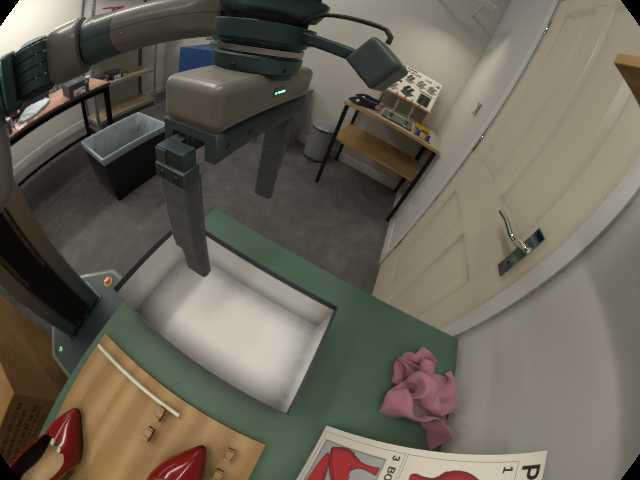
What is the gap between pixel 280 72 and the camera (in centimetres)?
11.6

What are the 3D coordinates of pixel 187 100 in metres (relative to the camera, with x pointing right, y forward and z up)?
(-0.070, 0.094, 0.074)

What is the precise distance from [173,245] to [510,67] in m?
1.539

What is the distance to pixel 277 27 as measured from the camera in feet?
0.288

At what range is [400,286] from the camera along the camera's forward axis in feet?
3.463

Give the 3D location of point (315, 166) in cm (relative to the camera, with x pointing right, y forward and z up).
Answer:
(-4.3, 216.6, 71.0)

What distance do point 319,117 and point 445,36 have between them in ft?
4.865

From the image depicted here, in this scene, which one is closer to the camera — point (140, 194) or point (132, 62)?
point (140, 194)

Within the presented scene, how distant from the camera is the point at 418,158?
2.039 m

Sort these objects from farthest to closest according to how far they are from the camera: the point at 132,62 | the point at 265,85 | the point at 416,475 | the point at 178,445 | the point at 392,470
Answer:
the point at 132,62
the point at 178,445
the point at 392,470
the point at 416,475
the point at 265,85

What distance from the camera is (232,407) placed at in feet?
0.842

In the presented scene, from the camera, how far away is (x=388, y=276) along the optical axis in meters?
1.311

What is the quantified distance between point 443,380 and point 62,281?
115.3cm

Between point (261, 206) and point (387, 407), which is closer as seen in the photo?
point (387, 407)

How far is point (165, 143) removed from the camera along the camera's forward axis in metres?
0.104

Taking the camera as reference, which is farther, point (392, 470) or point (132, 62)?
point (132, 62)

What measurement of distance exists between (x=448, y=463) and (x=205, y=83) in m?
0.373

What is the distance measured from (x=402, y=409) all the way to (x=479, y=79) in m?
1.905

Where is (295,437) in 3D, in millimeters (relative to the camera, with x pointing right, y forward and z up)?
(-36, 253, -291)

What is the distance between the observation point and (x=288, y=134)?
0.787ft

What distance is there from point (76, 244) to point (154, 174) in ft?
2.709

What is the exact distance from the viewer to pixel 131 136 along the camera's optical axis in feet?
4.385

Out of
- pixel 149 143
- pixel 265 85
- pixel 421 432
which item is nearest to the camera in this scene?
pixel 265 85
